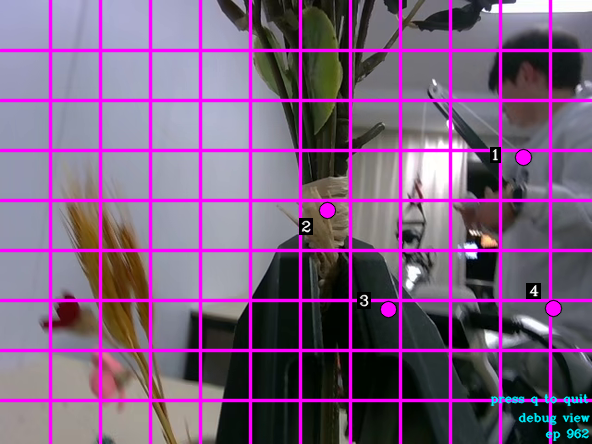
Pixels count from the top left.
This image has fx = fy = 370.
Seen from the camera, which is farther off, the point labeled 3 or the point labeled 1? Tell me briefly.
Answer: The point labeled 1 is more distant.
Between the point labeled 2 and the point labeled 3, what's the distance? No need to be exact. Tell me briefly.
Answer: Best guess: 0.03 meters.
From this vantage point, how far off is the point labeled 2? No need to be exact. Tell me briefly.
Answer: Estimated at 0.09 meters.
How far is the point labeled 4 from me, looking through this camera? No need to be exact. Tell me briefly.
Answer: 0.91 meters from the camera.
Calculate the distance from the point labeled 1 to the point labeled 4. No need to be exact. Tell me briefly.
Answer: Roughly 0.42 meters in a straight line.
